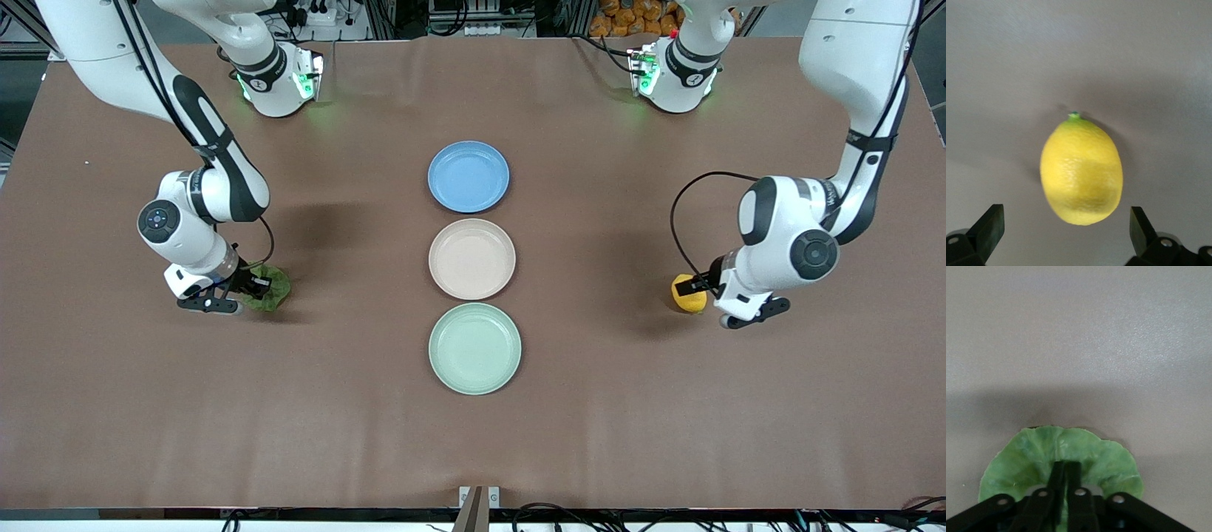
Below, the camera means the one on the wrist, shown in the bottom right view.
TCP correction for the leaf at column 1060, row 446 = 4 mm left, 24 mm up.
